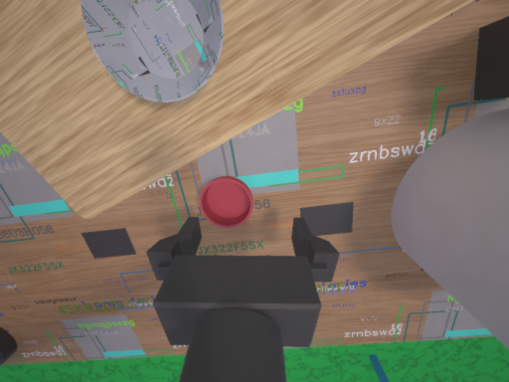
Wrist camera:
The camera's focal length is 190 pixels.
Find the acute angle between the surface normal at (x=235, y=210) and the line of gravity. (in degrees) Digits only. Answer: 1
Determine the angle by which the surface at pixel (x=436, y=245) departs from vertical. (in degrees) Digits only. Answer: 0
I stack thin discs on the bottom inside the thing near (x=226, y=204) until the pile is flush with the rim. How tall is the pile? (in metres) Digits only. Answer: 0.014
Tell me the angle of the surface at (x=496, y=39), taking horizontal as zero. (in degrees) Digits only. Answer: 90
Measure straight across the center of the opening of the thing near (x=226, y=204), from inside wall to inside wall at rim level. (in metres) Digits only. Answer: 0.049
